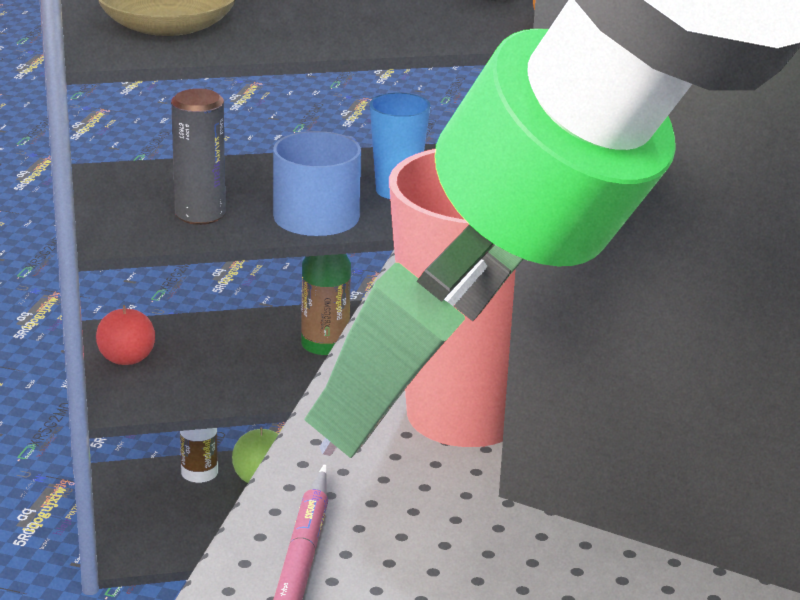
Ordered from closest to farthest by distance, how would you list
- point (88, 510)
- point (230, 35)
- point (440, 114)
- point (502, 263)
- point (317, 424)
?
point (317, 424), point (502, 263), point (230, 35), point (88, 510), point (440, 114)

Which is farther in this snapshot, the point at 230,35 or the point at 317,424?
the point at 230,35

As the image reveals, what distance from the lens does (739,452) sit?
26.06 inches

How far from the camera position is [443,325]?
0.499 meters

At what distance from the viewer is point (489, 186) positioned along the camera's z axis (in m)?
0.511

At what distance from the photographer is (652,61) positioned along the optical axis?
0.457 m

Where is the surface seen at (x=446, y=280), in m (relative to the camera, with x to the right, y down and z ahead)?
(0.013, -0.006, 0.503)

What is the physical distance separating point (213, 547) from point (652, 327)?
0.192m

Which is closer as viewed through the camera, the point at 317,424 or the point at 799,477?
the point at 317,424

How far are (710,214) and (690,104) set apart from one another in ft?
0.136

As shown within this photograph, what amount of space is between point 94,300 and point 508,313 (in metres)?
1.863

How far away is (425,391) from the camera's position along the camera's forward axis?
74.9 cm

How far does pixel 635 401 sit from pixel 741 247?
8.2 cm

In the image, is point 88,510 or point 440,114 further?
point 440,114

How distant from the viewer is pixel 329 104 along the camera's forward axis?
3169 millimetres

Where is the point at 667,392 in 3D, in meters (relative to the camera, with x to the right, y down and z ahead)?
(0.101, 0.035, 0.665)

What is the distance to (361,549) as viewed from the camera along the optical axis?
27.22 inches

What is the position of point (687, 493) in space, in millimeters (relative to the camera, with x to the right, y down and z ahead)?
(112, 75, 681)

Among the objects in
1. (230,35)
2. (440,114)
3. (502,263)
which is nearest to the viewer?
(502,263)

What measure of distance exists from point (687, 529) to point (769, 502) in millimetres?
38

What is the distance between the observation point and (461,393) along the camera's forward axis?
2.428 feet

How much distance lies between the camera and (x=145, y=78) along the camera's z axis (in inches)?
65.81

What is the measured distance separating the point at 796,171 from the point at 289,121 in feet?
8.303
